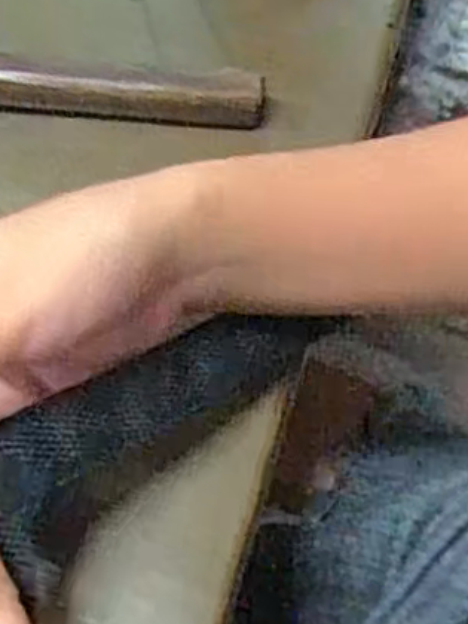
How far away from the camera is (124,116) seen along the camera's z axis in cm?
39.2

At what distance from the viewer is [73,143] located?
0.403 metres

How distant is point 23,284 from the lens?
236mm

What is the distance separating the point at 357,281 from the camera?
0.984 ft

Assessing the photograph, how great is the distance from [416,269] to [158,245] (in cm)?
9.4

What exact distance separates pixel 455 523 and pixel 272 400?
162 millimetres

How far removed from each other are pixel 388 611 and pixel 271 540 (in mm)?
72

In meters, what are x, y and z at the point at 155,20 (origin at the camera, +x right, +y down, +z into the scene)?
(-0.040, -0.148, 0.441)

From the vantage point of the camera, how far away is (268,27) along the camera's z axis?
439 millimetres

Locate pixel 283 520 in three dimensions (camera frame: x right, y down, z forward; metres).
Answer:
(0.024, 0.108, 0.474)

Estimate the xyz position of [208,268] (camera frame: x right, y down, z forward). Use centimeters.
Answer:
(-0.8, -1.4, 27.7)

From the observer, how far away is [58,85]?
1.254 feet

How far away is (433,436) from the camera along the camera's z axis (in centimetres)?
49.6

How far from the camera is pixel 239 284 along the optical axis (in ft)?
0.940

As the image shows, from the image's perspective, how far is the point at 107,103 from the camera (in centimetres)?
38.8
